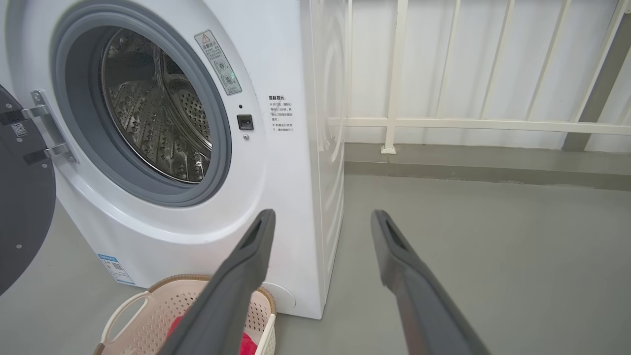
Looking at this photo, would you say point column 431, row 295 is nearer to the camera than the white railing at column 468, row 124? yes
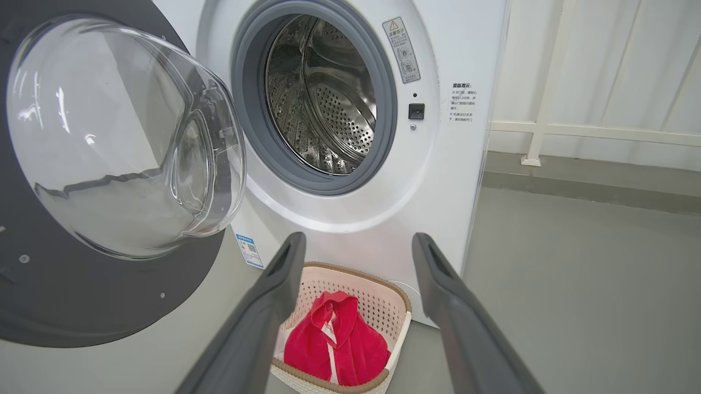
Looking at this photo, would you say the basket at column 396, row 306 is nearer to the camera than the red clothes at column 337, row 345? no
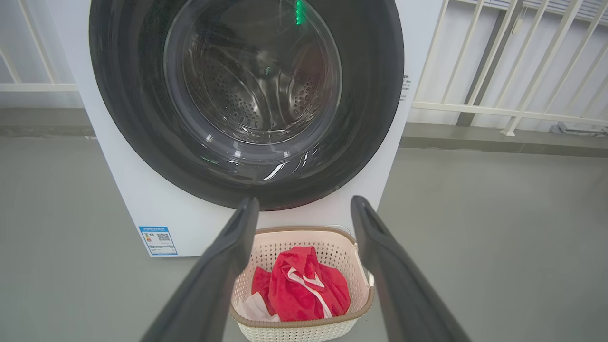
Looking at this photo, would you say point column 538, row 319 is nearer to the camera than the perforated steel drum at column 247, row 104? no
